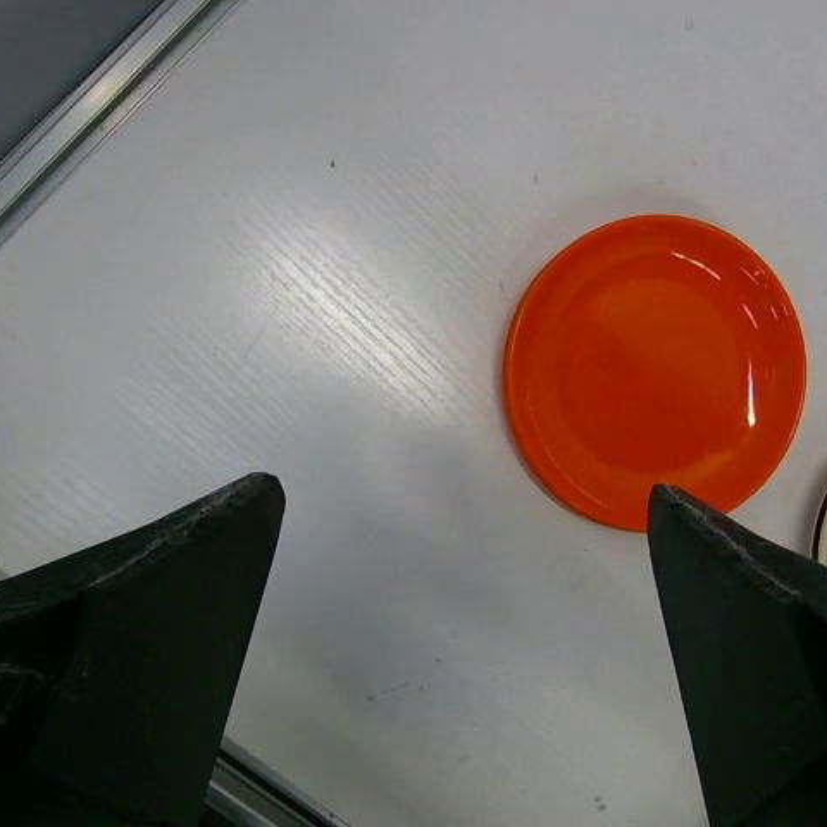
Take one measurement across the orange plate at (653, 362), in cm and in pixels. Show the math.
Physical size ~ 15.4 cm
Edge pixels: (505, 404), (802, 335)
Size in pixels = sqrt((802 - 505)**2 + (404 - 335)**2) = 305 px
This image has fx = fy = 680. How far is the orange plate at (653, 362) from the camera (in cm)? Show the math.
Depth = focal length * physical size / size in pixels = 680 * 15.4 / 305 = 34.3 cm
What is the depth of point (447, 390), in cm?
32.5
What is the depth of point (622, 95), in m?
0.34
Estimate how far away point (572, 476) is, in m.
0.33
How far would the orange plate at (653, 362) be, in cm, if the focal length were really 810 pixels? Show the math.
Depth = focal length * physical size / size in pixels = 810 * 15.4 / 305 = 40.9 cm
